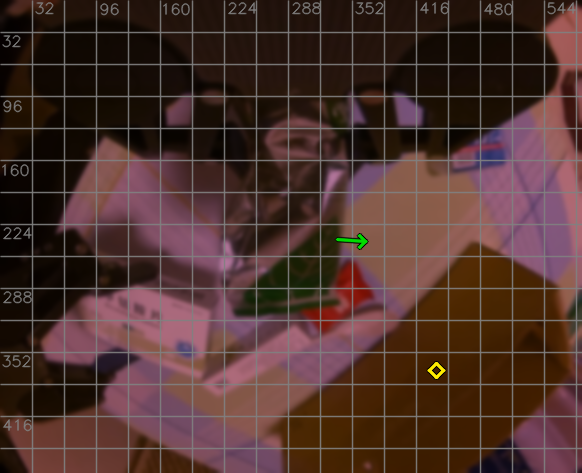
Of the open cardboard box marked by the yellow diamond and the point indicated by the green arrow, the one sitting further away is the point indicated by the green arrow.
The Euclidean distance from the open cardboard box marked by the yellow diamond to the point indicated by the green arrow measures 5.2 inches.
